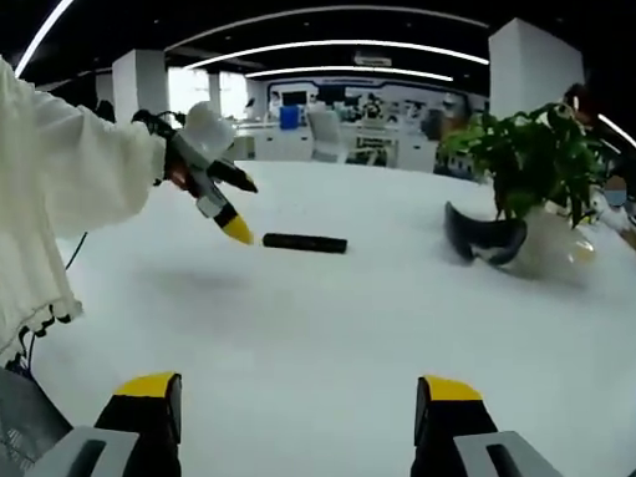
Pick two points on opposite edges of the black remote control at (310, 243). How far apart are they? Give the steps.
True span ≈ 14.7 cm
Endpoints: (263, 239), (346, 246)
Span in the image = √((346 − 263)² + (246 − 239)²) = 83 px
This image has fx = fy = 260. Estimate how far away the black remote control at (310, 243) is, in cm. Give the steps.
Distance = focal length × true span ÷ span in the image = 260 × 14.7 ÷ 83 = 46.0 cm
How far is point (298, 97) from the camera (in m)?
4.47
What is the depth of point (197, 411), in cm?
20.0
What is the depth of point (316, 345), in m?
0.27
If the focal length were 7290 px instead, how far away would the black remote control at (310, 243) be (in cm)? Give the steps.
Distance = focal length × true span ÷ span in the image = 7290 × 14.7 ÷ 83 = 1291.1 cm
